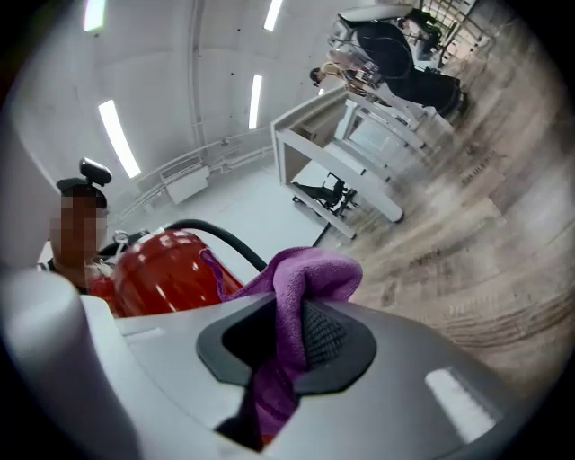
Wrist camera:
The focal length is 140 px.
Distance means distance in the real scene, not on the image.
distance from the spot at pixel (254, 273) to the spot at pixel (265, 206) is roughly 4.9 feet
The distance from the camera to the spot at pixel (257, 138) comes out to 12.1 feet.
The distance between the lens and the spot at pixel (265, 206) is 10.0 feet.
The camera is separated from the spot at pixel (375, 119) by 3.9 feet.
